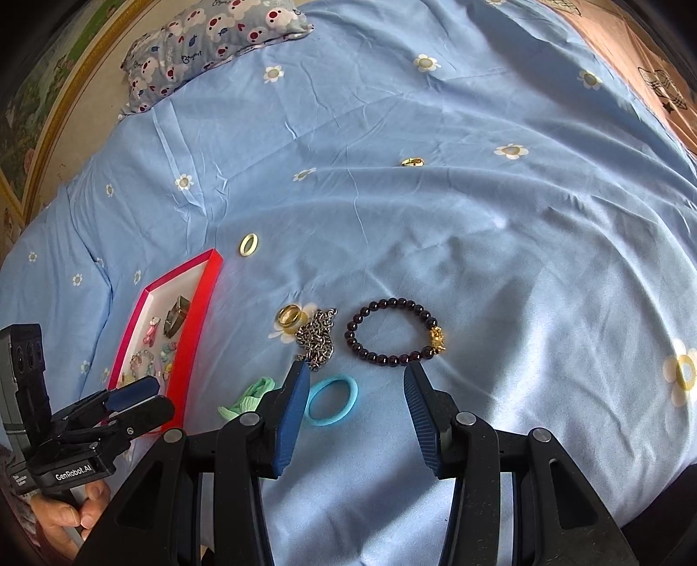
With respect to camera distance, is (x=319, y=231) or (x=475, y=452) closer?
(x=475, y=452)

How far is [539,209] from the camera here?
0.188m

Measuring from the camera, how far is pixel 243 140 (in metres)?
0.479

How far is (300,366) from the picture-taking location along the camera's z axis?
115 mm

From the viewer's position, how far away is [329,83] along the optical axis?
16.18 inches

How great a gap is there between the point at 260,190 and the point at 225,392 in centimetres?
39.9

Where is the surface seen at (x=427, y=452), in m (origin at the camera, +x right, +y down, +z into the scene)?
(0.024, 0.050, 0.076)

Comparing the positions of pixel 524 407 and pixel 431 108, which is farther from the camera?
pixel 431 108

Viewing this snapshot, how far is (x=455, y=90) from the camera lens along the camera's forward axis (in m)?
0.348

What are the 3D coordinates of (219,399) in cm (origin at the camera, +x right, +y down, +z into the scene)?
(-12.2, 9.1, 20.9)

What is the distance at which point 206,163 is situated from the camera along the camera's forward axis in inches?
19.55

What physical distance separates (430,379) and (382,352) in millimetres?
40

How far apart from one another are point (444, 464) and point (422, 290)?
0.146 meters

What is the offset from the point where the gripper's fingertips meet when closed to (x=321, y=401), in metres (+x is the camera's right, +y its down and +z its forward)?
(-0.023, 0.032, 0.040)

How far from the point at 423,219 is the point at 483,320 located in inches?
4.84

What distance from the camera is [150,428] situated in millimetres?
123

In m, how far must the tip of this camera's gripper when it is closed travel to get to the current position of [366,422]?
0.042

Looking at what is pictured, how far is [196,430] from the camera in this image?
0.200 m

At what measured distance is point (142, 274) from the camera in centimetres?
57.7

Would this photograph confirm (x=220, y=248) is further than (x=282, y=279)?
Yes

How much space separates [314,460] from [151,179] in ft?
2.359

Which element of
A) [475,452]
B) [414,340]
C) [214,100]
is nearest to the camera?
[475,452]

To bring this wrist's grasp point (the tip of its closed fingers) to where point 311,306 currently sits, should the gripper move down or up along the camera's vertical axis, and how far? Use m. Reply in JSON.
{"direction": "up", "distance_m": 0.029}

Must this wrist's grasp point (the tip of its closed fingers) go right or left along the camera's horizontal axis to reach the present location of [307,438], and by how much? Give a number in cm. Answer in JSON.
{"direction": "left", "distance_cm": 3.1}

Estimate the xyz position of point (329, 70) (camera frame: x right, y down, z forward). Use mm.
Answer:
(-51, -468, 399)

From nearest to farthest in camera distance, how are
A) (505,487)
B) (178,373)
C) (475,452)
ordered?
(475,452) → (505,487) → (178,373)
